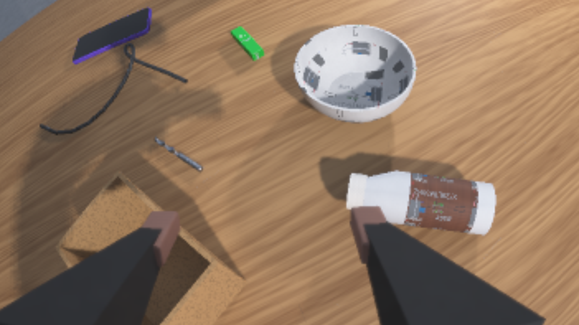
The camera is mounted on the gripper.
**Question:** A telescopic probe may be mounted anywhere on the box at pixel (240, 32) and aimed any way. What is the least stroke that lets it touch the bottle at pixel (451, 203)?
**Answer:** 20 cm

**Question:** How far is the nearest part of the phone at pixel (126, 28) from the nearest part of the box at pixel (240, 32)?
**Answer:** 15 cm

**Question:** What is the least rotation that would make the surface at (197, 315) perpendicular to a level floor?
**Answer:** 0 deg

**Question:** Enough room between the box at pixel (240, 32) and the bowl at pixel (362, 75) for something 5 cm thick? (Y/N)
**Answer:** Y

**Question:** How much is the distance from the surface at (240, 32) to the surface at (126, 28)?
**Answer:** 21 cm

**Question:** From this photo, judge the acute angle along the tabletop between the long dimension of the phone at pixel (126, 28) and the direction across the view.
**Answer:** 13 deg

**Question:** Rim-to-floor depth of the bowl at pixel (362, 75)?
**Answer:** 4 cm

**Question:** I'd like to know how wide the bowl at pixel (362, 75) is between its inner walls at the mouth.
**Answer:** 11 cm

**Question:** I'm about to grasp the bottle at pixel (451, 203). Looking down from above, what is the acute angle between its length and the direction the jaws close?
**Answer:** 14 deg

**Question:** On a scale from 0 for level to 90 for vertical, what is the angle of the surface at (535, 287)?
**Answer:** 0 deg

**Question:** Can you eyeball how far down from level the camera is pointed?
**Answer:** 59 deg

